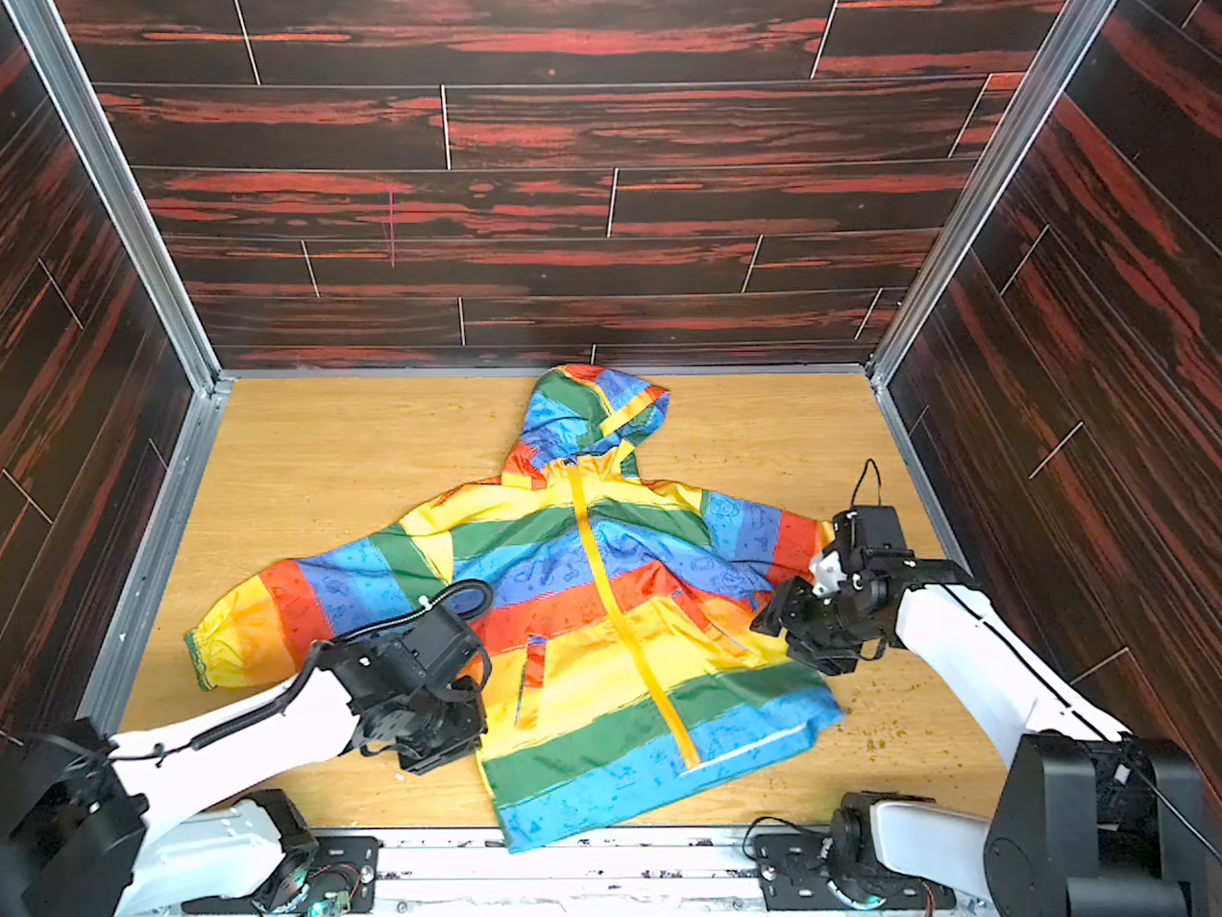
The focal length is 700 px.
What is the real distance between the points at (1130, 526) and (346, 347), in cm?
110.3
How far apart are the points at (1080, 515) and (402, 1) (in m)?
0.974
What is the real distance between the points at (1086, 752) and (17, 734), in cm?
98.6
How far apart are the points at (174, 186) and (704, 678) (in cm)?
96.9
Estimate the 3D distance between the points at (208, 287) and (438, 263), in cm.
37.3
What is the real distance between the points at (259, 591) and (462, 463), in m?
0.351
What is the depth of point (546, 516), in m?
1.035
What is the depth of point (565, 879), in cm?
76.7
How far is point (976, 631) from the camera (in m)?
0.542
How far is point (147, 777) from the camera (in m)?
0.450
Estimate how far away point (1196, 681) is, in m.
0.690
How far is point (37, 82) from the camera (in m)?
0.842
